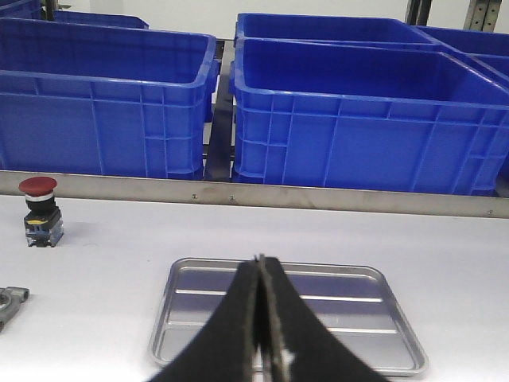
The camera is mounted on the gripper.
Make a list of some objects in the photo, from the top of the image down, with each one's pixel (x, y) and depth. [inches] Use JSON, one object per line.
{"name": "blue plastic bin", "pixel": [386, 33], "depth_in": 42.9}
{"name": "blue plastic bin", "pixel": [487, 52], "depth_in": 42.5}
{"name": "blue plastic bin", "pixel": [79, 99], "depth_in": 20.5}
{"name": "blue plastic bin", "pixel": [310, 114], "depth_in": 21.2}
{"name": "gray metal part", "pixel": [217, 164], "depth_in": 24.7}
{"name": "gray metal part", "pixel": [70, 185], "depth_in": 22.8}
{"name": "gray metal tray", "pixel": [357, 304], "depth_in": 16.2}

